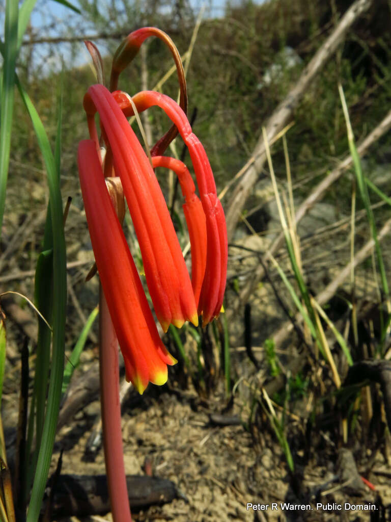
* **Euclidean distance the curved flower tube located at 121,280 to the long green leaf located at 78,350:** 101 mm
* **true distance the fallen branch located at 98,494 to the green grass blade located at 43,334:** 97 mm
* **lens-to-curved flower tube located at 121,280 distance:** 161 mm
